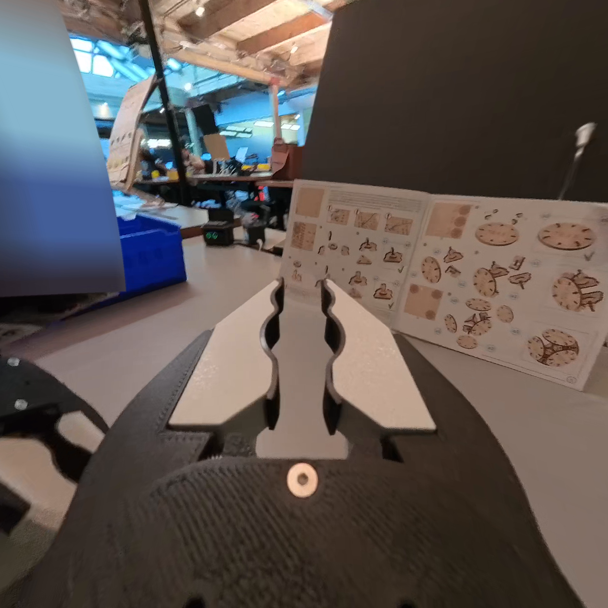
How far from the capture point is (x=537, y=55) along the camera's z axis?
25.9 cm

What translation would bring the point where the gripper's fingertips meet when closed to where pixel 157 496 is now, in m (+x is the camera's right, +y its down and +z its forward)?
(-0.027, 0.050, -0.105)

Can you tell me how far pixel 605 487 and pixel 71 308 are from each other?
36.8 cm

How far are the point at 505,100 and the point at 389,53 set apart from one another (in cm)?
16.5

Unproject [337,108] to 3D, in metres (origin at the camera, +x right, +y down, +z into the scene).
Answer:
(0.050, -0.292, 0.381)

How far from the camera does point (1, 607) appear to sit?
0.119 metres

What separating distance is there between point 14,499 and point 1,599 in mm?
52

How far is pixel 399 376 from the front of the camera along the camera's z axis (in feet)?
0.252

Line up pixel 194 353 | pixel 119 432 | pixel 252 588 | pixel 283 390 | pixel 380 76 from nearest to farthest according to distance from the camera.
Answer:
pixel 252 588, pixel 119 432, pixel 194 353, pixel 283 390, pixel 380 76

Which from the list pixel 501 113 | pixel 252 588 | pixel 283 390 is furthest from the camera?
pixel 501 113

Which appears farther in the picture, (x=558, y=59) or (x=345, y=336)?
(x=558, y=59)

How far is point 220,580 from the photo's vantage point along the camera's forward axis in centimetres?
3.9

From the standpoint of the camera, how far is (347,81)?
0.373m

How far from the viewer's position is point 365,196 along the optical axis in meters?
0.320

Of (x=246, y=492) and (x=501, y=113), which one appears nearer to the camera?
(x=246, y=492)

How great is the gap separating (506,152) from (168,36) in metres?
7.221

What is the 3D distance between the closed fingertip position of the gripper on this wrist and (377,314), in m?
0.211

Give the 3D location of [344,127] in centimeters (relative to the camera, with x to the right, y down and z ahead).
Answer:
(6.0, -25.9, 37.5)

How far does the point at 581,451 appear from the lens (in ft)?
0.631

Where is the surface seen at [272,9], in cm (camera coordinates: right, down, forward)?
(-55.1, -515.5, 446.3)

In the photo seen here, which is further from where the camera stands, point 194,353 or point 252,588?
point 194,353

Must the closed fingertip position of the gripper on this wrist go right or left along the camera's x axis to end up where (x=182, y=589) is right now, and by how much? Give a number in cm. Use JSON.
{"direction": "left", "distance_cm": 1.8}

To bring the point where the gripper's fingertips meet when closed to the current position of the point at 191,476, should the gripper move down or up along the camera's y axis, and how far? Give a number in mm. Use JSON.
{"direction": "down", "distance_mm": 48}

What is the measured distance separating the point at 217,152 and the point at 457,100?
9.115 feet

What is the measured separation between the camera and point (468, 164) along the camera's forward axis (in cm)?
29.3

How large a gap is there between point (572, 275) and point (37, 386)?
1.443 feet

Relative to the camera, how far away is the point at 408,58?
32.5 centimetres
